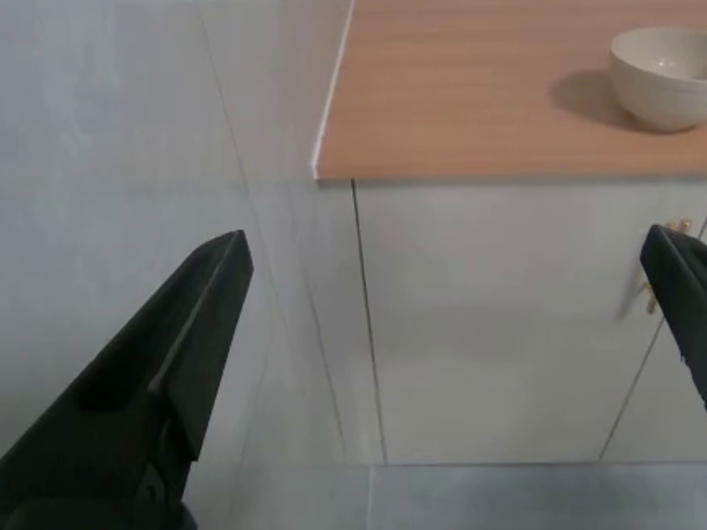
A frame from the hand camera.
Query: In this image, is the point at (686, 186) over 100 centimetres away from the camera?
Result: No
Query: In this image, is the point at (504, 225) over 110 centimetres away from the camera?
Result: No
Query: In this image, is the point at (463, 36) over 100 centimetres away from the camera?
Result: No
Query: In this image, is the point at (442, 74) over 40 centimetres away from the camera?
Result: Yes
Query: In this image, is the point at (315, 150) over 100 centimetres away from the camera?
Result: No
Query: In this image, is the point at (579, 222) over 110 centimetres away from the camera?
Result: No
